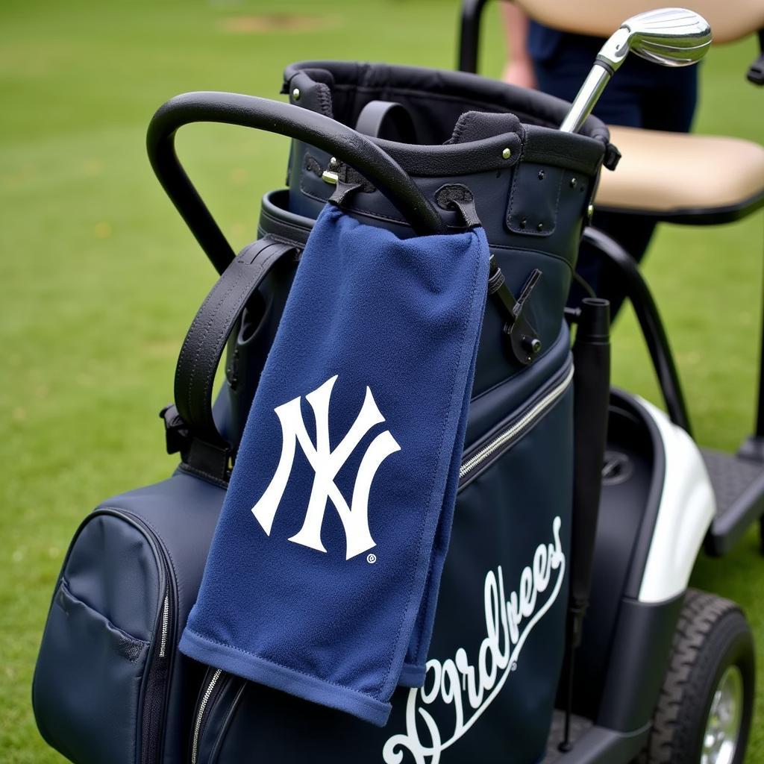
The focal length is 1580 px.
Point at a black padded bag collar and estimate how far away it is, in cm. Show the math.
Pixel: (448, 114)
Edge pixels: (285, 80), (610, 151)
Size in pixels = √((610 - 285)² + (151 - 80)²) = 333 px
Real size ≈ 30.4 cm
Depth = focal length × real size / size in pixels = 1580 × 30.4 / 333 = 144.2 cm
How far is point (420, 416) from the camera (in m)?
1.176
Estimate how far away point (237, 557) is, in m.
1.186
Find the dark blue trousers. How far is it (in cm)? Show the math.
Pixel: (622, 107)
Edge pixels: (599, 39), (617, 310)
Size in pixels = √((617 - 599)² + (310 - 39)²) = 272 px
Real size ≈ 33.9 cm
Depth = focal length × real size / size in pixels = 1580 × 33.9 / 272 = 196.9 cm
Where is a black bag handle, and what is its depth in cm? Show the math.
Pixel: (281, 125)
Edge pixels: (146, 141), (435, 208)
Size in pixels = √((435 - 146)² + (208 - 141)²) = 297 px
Real size ≈ 22.4 cm
Depth = focal length × real size / size in pixels = 1580 × 22.4 / 297 = 119.2 cm
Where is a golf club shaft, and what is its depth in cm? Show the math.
Pixel: (586, 98)
Edge pixels: (566, 132), (604, 67)
Size in pixels = √((604 - 566)² + (132 - 67)²) = 75 px
Real size ≈ 6.4 cm
Depth = focal length × real size / size in pixels = 1580 × 6.4 / 75 = 134.8 cm
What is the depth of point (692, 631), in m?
1.566
